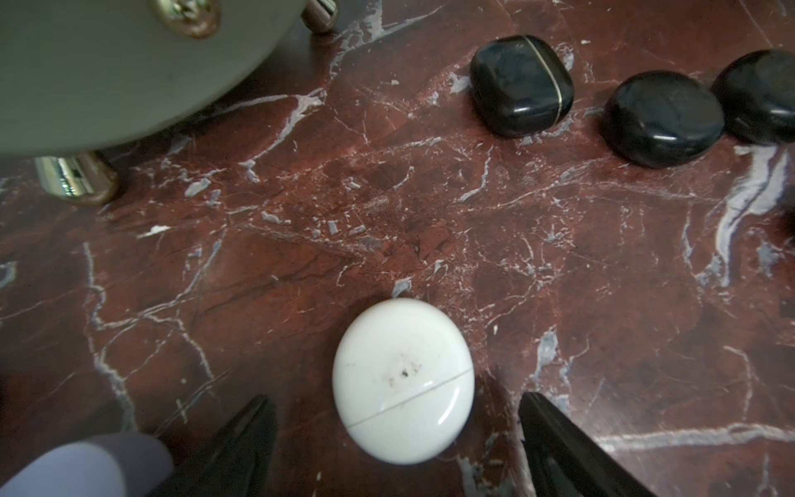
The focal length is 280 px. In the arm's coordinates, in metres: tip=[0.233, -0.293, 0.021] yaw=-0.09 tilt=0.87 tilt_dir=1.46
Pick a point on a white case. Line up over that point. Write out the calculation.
White case: pixel (402, 381)
Where the gripper would land: (397, 404)
Offset right in the picture ~ 0.001 m
Offset up in the picture ~ 0.006 m
Picture right, in the arm's axes = (cos(yaw), sin(yaw)) = (cos(-0.09), sin(-0.09)) = (0.996, -0.090)
Picture up, in the arm's axes = (-sin(yaw), cos(yaw)) = (0.090, 0.996)
Move = offset right * picture right + offset up * picture up = 0.001 * (0.996, -0.090) + 0.006 * (0.090, 0.996) = (0.002, 0.006) m
Goal = tip + move = (0.233, -0.293) + (0.002, 0.006) = (0.235, -0.287) m
Length of the move = sqrt(0.002**2 + 0.006**2) = 0.006 m
Lined up already (within 0.02 m)? 0.006 < 0.02, so yes
